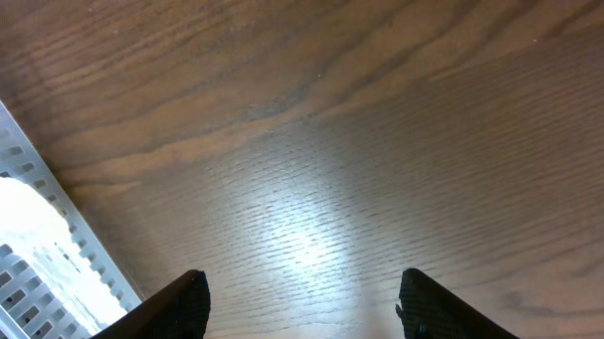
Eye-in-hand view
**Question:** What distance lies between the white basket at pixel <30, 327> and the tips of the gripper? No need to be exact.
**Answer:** roughly 8 in

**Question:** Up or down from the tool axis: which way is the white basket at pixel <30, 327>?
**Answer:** down

